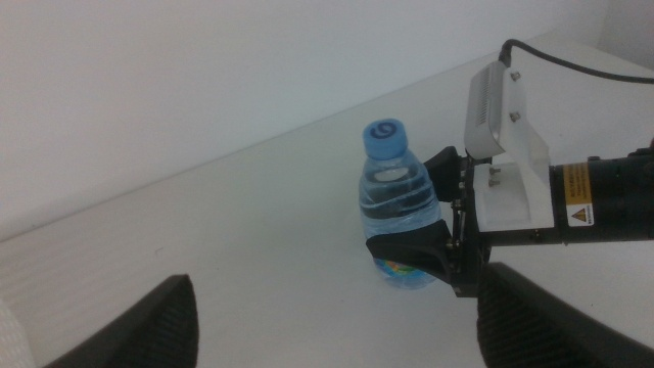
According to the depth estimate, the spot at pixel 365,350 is 38.0 cm from the camera.
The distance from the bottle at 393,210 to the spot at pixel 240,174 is 28.7 cm.
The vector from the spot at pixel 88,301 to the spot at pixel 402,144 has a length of 33.8 cm.
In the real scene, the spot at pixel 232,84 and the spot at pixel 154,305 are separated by 49.6 cm, point to point.
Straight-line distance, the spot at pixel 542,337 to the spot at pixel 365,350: 31.0 cm.
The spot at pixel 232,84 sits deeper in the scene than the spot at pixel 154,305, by 46.7 cm.
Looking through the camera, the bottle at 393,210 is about 34.8 cm away.
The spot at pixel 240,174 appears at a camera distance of 58.4 cm.
